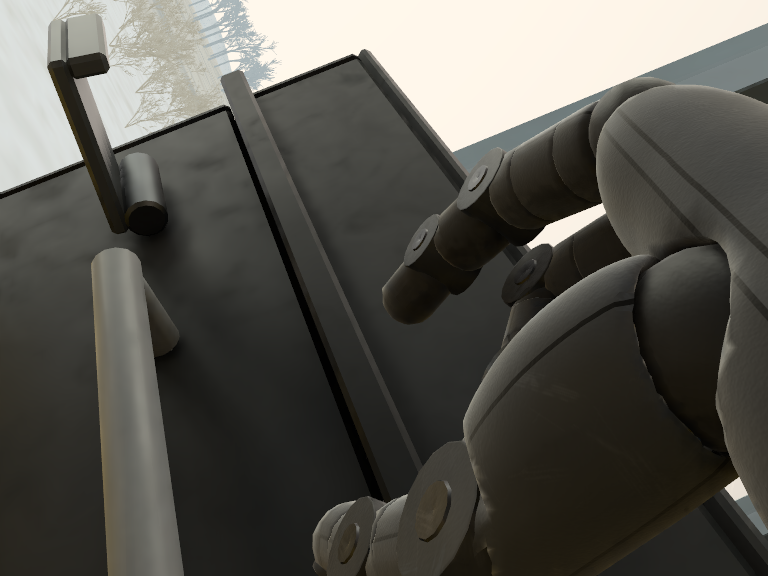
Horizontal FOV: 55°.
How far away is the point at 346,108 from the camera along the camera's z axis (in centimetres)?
39.6

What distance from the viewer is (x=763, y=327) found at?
71 millimetres

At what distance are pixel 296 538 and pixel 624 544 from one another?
149 millimetres

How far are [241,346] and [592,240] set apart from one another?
16.7 centimetres

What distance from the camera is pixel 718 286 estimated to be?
80 mm

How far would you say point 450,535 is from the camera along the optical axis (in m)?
0.103

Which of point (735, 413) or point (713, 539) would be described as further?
point (713, 539)

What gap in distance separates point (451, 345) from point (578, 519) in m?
0.172

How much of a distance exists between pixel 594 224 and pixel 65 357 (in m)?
0.235

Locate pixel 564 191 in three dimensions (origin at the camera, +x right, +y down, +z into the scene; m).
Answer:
(0.036, -0.019, 0.146)

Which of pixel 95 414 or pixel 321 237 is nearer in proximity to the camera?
pixel 95 414

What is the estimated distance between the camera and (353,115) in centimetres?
38.9

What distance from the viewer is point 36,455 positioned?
273 millimetres

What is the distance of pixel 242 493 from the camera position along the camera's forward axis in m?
0.240

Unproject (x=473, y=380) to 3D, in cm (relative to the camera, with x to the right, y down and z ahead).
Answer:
(3.0, 3.1, 25.0)

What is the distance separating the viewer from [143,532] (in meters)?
0.183

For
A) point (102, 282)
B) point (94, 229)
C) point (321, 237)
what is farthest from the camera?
point (94, 229)

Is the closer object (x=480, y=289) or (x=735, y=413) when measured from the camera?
(x=735, y=413)

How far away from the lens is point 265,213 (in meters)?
0.346

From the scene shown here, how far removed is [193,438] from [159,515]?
7.3 cm

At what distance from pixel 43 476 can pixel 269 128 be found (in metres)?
0.214

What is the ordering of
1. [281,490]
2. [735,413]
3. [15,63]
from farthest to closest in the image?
[15,63] > [281,490] > [735,413]

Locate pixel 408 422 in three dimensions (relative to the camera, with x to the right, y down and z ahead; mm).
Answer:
(8, 45, 244)
